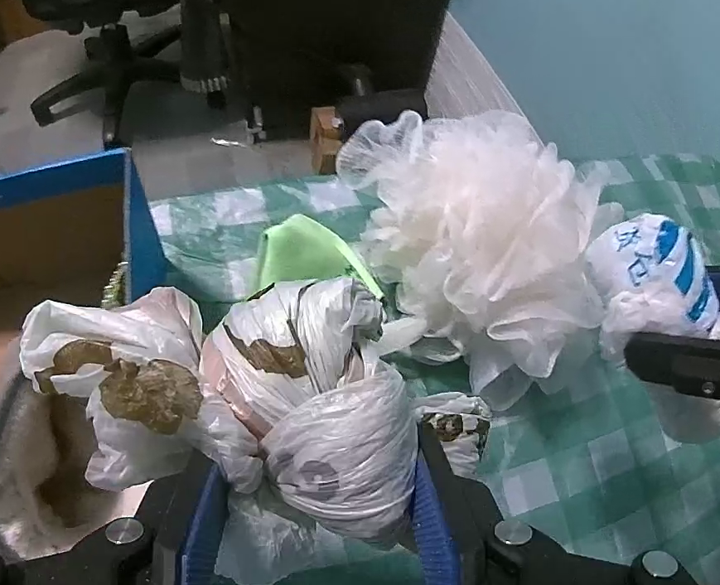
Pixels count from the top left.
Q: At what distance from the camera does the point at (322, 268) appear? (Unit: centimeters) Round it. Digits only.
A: 30
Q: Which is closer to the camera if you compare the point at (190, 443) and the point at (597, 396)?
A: point at (190, 443)
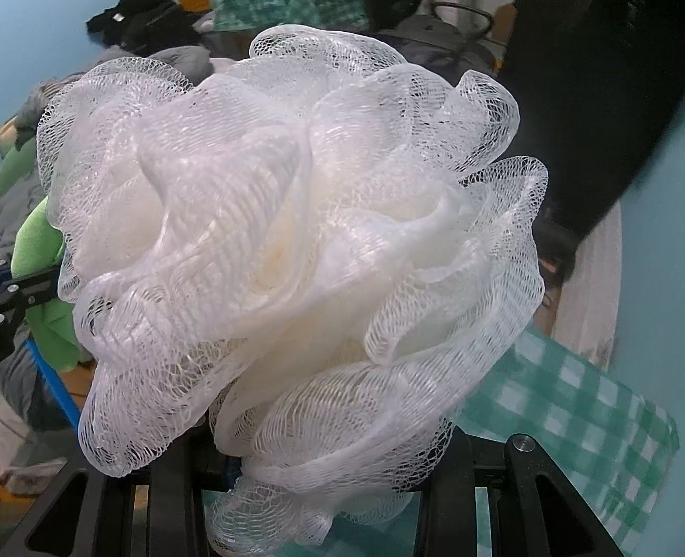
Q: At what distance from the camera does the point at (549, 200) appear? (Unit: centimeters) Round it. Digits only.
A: 94
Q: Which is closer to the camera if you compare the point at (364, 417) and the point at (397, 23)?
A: point at (364, 417)
